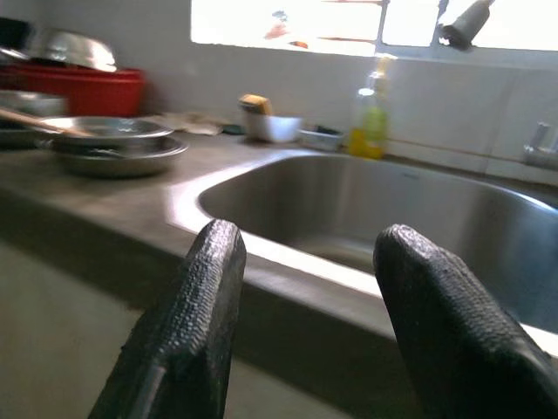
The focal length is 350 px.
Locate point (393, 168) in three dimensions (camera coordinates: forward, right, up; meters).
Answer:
(0.657, 0.214, 0.069)

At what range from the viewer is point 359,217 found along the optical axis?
698 millimetres

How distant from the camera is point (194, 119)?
85.0 cm

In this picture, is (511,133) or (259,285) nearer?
(259,285)

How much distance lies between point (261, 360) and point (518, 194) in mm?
512

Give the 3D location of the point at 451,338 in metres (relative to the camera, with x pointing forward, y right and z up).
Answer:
(0.063, 0.031, -0.024)

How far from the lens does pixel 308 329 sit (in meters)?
0.21

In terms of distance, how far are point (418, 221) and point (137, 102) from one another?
69.7 centimetres

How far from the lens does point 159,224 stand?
0.31 m

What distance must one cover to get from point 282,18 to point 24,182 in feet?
2.71

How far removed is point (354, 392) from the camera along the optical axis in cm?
21.1

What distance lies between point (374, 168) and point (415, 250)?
61.1 centimetres

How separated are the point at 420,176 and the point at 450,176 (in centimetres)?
4.9

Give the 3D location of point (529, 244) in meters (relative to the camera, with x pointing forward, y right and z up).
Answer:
(0.512, 0.365, -0.056)

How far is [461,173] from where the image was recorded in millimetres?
634

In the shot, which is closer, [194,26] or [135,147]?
[135,147]

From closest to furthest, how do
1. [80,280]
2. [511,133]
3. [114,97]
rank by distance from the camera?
1. [80,280]
2. [511,133]
3. [114,97]

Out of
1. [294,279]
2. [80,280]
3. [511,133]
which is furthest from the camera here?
[511,133]

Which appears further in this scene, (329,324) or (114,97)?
(114,97)

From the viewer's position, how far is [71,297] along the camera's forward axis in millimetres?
379

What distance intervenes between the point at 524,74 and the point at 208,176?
1.784ft

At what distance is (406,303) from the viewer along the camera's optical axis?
81mm

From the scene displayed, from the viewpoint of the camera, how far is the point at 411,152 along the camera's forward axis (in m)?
0.69
